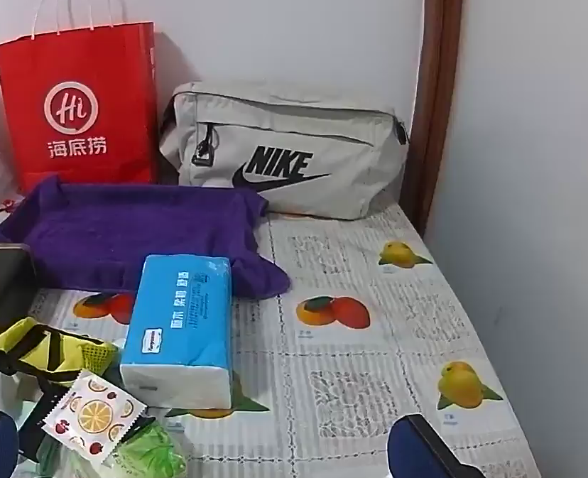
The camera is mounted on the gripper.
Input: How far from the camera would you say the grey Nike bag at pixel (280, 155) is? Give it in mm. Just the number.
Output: 624
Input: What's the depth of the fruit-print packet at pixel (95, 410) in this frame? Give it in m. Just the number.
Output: 0.289
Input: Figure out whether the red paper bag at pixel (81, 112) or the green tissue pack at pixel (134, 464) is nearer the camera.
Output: green tissue pack
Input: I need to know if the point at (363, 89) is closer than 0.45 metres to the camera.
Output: no
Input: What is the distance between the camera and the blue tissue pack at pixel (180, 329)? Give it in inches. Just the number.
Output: 13.6
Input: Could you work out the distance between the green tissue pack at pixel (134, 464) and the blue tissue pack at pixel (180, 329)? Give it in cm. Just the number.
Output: 11.8
